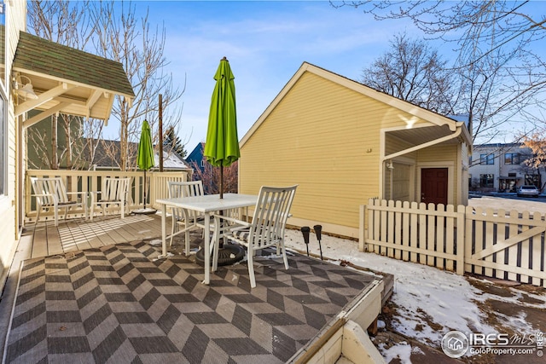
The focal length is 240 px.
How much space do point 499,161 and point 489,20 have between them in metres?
34.4

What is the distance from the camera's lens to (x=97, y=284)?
237 cm

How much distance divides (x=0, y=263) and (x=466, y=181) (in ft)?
37.3

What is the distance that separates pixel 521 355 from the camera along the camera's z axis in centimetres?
213

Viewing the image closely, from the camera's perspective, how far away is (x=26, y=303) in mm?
2008

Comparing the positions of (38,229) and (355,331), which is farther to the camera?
(38,229)

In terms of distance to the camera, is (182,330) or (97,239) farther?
(97,239)

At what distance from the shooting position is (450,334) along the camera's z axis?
236cm

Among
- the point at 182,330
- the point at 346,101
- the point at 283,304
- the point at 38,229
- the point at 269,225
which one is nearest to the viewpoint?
the point at 182,330

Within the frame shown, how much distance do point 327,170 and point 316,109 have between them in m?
1.93

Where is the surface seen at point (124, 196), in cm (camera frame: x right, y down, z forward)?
(-361, 35, 573)

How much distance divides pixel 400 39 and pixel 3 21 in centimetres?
1837

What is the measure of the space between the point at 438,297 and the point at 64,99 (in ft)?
25.1

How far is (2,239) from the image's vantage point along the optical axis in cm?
248

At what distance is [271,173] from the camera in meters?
8.37

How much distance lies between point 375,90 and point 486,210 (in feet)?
11.7

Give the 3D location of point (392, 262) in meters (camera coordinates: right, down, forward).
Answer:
(2.26, 1.52, 4.50)

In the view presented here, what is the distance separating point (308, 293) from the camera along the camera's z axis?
7.66 feet

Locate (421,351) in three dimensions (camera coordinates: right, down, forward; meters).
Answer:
(1.29, 1.48, 2.06)

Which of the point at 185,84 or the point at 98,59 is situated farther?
the point at 185,84

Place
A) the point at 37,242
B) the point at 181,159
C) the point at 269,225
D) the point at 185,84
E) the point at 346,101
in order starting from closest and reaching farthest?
1. the point at 269,225
2. the point at 37,242
3. the point at 346,101
4. the point at 185,84
5. the point at 181,159

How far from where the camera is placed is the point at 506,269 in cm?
371

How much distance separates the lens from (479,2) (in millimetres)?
3477
